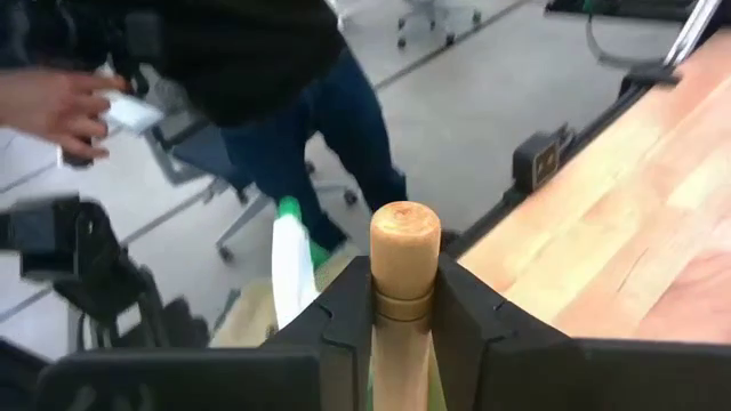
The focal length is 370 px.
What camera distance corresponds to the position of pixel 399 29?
10.612 ft

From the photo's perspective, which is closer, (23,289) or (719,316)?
(719,316)

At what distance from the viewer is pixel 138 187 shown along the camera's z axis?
2438 mm

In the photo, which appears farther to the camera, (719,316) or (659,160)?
(659,160)

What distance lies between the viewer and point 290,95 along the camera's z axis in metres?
0.719

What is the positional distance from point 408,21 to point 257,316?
138.67 inches

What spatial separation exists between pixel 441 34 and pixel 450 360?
10.683ft

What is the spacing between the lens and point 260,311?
24.5 centimetres

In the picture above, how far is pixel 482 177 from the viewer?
5.462ft

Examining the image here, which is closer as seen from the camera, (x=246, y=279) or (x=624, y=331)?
(x=624, y=331)

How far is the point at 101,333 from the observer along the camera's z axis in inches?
16.48

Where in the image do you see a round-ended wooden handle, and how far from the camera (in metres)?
(404, 254), 0.082 metres

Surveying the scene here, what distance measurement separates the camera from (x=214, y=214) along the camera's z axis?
1.996 meters

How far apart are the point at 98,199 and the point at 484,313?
3000 mm

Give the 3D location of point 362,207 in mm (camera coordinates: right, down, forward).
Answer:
(1, -4, 1702)

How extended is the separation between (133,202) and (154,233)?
46.9 cm

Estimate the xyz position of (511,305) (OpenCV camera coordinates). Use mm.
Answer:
(29, 19, 73)

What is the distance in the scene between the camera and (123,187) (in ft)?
8.190
